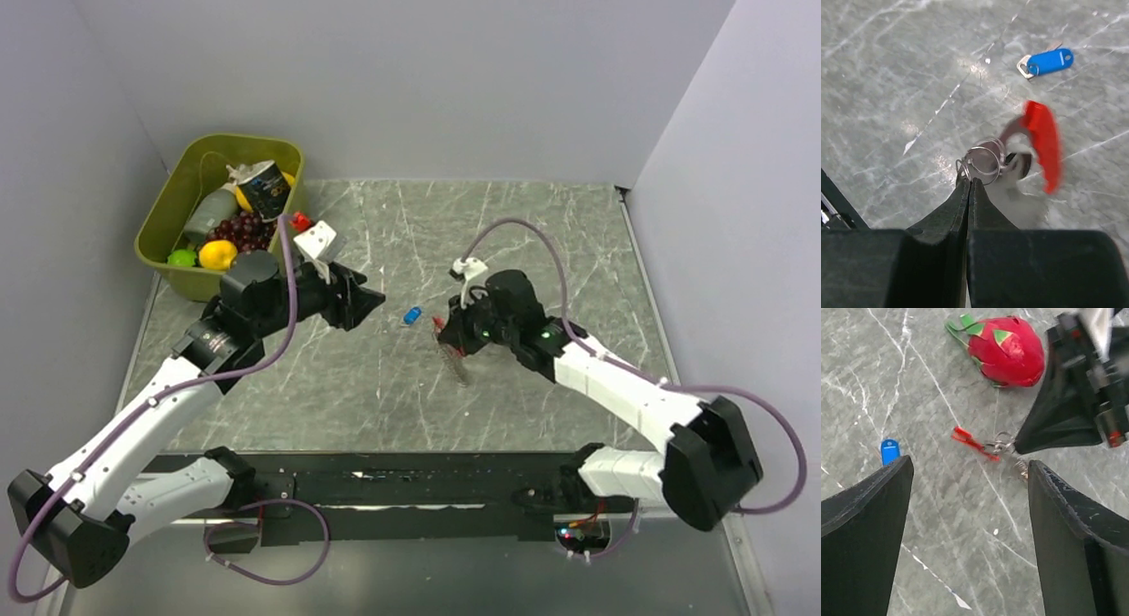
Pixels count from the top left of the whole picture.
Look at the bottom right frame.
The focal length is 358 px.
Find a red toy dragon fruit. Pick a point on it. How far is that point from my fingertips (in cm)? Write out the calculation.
Where the fingertips would meet: pixel (968, 465), depth: about 14.9 cm
Red toy dragon fruit: pixel (1005, 350), depth: about 46.5 cm
Forward = object depth - fingertip depth = 46.5 - 14.9 = 31.6 cm
Right of the fingertips: about 3.5 cm
Down from the fingertips: about -11.3 cm
Total distance = sqrt(forward^2 + right^2 + down^2) = sqrt(31.6^2 + 3.5^2 + (-11.3)^2) = 33.7 cm
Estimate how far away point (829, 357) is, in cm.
50.7
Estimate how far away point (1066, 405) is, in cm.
28.7
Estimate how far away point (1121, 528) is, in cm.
7.9
